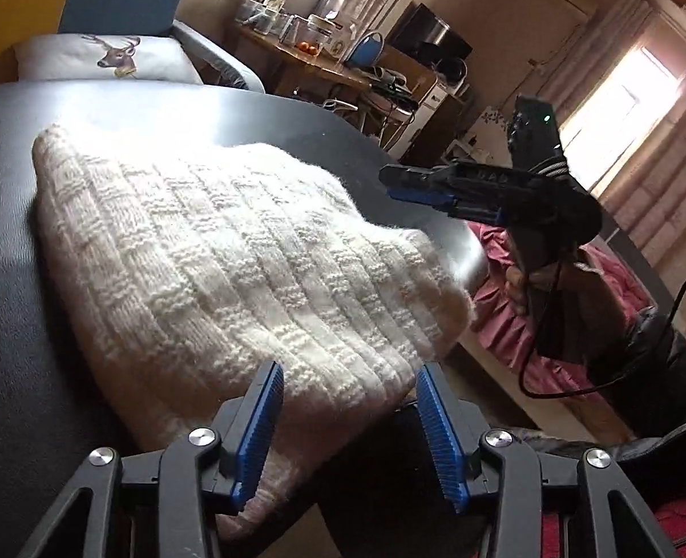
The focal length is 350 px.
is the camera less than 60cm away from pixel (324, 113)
no

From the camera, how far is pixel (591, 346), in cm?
22.8cm

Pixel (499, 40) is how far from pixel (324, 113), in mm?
2546mm

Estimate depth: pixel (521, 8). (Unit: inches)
77.6in

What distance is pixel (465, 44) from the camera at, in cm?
218.6cm

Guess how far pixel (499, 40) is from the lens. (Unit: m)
2.206m

